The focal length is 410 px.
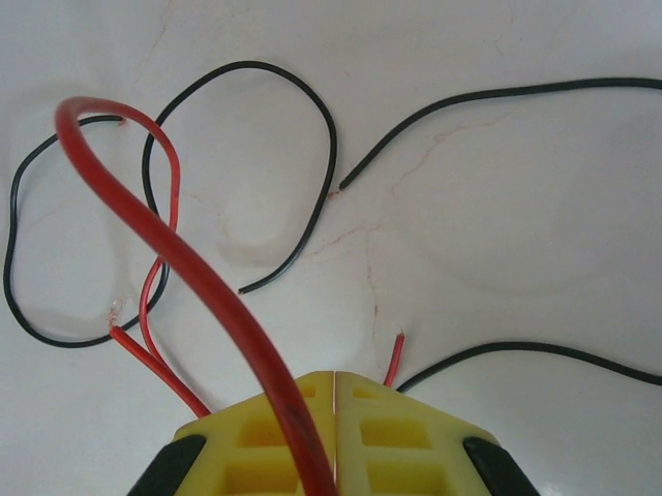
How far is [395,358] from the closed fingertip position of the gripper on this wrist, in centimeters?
7.6

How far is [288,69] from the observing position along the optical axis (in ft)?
0.636

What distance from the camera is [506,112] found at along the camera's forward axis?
16.1 cm

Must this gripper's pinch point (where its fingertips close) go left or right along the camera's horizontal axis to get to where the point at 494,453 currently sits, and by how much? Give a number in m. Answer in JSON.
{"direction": "right", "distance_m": 0.024}

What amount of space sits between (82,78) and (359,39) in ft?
0.551

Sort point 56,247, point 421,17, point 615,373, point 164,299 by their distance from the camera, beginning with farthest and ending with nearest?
1. point 56,247
2. point 164,299
3. point 421,17
4. point 615,373

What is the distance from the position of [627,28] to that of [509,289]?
0.107 meters

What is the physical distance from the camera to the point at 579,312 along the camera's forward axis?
14.7 cm

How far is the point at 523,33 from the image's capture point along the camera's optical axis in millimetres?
161

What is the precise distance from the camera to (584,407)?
5.66 inches

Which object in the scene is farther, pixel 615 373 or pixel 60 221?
pixel 60 221

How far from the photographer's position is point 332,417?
70mm

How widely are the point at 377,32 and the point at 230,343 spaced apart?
157 mm

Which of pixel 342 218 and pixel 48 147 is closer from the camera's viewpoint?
pixel 342 218

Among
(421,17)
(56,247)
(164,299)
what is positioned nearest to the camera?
(421,17)

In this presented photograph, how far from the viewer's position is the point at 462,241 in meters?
0.162

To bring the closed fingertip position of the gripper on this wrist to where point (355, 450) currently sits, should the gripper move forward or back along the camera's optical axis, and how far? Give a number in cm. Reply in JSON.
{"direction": "back", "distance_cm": 3.3}

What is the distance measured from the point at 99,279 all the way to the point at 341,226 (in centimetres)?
13.9

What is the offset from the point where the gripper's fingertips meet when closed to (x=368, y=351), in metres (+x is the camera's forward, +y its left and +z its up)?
(0.076, -0.015, -0.010)

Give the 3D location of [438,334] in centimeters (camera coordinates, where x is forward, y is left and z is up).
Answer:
(16.2, -4.3, -3.4)

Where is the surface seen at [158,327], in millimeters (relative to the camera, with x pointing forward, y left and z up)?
(204, 86, -40)

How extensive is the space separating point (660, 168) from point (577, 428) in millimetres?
97

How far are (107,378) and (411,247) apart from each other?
171mm

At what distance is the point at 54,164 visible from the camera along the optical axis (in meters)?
0.238

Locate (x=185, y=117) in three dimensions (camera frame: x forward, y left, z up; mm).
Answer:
(211, 75, 68)

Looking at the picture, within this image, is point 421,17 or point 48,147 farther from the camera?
point 48,147

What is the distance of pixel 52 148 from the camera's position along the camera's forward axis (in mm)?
240
